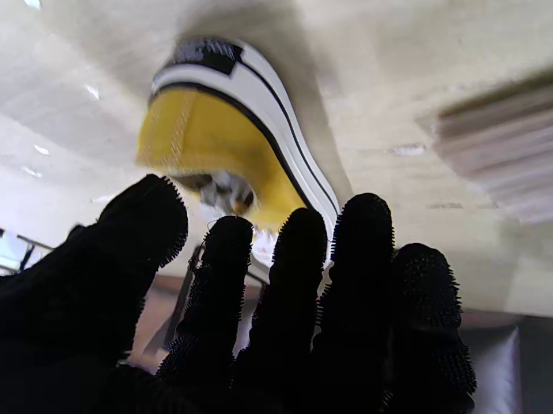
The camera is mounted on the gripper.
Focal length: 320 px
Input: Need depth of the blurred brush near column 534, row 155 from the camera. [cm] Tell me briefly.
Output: 17.1 cm from the camera.
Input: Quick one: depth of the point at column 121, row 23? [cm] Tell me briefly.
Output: Somewhere near 14.8 cm.
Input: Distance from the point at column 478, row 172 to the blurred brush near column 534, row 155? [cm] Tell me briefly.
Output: I'd say 2.7 cm.
